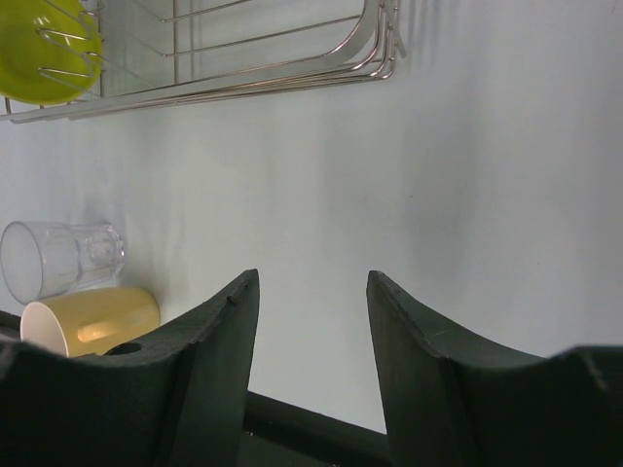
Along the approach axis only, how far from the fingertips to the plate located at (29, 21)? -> Roughly 0.28 metres ahead of the tips.
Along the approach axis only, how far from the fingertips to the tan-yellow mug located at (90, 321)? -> Roughly 0.07 metres ahead of the tips.
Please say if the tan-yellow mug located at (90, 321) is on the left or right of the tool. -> Confirmed: left.
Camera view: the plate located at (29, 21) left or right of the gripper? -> left
